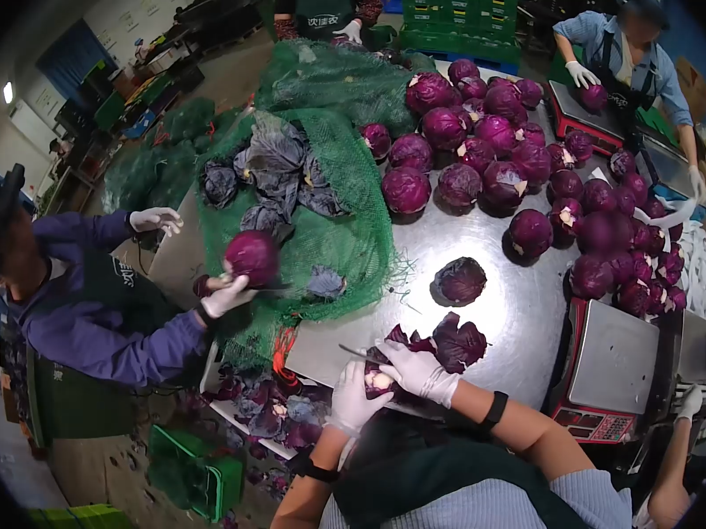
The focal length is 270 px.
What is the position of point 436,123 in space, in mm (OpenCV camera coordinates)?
(200, -341, 572)

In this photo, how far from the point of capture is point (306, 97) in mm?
702

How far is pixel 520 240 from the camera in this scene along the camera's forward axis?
0.516 metres

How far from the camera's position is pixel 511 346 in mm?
509

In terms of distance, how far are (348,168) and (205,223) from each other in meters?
0.461

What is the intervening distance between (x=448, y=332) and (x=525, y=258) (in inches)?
10.05

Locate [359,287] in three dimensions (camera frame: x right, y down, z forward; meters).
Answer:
(0.013, 0.049, 0.576)

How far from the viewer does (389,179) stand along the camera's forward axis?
23.34 inches

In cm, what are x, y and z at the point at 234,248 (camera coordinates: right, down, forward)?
(-22.1, -2.9, 47.6)

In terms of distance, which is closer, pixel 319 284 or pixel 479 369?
pixel 479 369

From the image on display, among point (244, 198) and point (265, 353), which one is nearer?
point (265, 353)

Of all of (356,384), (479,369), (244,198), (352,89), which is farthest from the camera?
(244,198)

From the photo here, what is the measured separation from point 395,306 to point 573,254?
501 mm

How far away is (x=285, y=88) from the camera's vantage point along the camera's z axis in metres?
0.694

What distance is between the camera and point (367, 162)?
612 millimetres

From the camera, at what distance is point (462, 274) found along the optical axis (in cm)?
57.8

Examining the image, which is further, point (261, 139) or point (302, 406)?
point (302, 406)

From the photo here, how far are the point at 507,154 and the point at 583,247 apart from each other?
13.29 inches

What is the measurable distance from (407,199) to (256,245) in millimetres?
339

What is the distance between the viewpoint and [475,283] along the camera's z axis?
559 millimetres

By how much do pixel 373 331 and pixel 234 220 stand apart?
0.544 m

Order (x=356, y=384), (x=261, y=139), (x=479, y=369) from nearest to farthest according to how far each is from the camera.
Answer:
(x=356, y=384)
(x=479, y=369)
(x=261, y=139)

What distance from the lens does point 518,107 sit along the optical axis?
1.880ft
